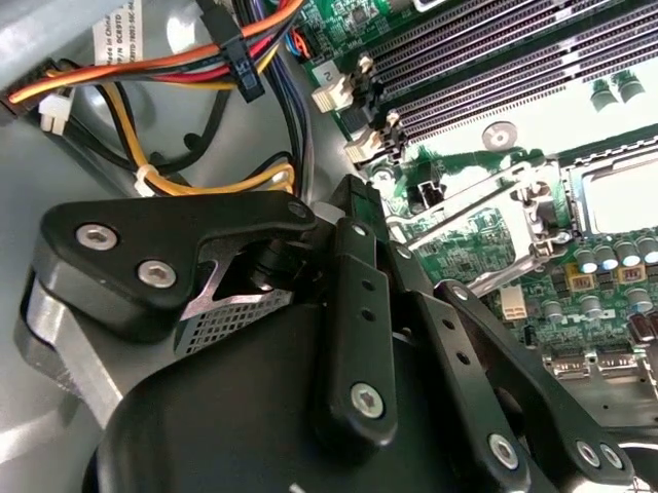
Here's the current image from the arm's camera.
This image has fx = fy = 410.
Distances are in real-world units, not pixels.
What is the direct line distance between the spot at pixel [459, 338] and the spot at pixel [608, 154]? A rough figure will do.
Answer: 0.09 meters
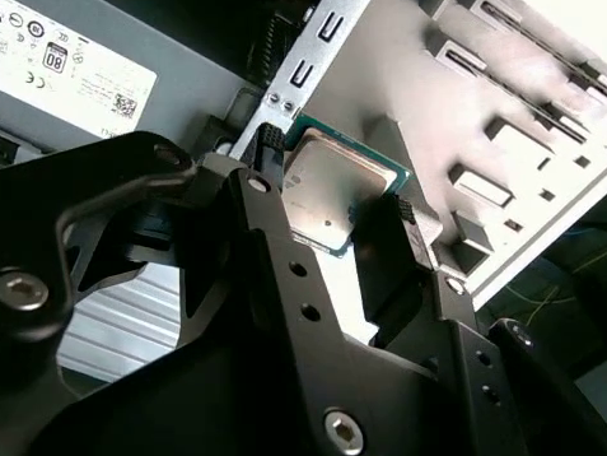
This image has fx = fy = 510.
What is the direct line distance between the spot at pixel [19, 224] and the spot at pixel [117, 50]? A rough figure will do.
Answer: 0.17 meters
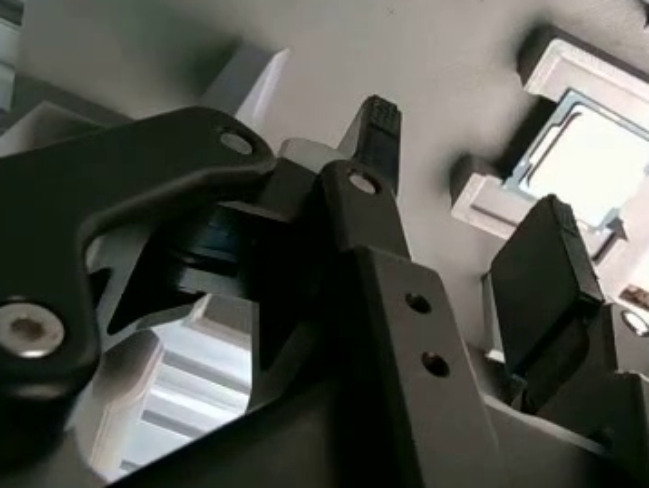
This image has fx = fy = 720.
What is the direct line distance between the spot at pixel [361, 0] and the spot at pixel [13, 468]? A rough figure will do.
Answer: 0.17 meters
